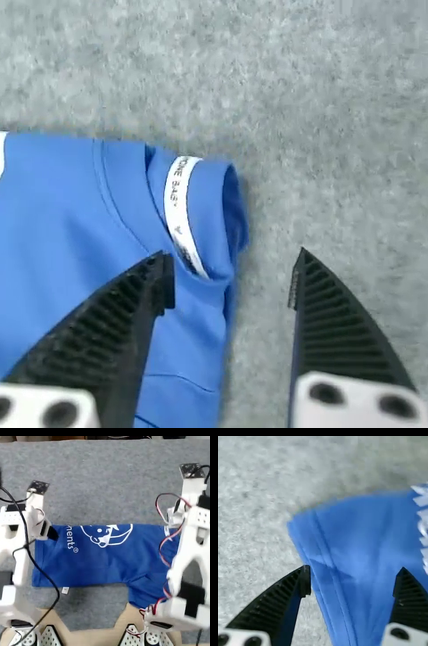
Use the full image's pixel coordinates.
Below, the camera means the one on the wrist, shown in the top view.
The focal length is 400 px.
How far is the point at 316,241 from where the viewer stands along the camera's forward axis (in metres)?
0.227

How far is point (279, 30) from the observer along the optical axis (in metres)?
0.207

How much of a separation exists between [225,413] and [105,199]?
0.465 ft

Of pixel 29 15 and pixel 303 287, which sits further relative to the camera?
pixel 29 15

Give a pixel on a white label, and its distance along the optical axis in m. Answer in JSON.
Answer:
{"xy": [180, 210], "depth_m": 0.196}

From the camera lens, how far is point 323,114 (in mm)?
217

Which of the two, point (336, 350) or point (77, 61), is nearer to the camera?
point (336, 350)

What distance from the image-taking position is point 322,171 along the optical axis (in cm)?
22.2

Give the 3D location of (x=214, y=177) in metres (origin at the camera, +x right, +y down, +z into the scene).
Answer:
(0.000, -0.017, 0.194)

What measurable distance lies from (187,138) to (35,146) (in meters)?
0.076

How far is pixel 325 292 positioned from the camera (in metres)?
0.110

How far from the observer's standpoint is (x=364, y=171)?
225mm

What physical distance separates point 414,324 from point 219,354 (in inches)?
4.47

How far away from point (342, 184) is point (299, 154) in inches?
1.17

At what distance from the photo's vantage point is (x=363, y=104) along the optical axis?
0.218m

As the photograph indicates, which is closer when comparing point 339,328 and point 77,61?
point 339,328

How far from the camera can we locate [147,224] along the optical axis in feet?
0.656

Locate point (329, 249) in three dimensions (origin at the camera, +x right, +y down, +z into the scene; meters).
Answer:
(0.064, 0.020, 0.228)
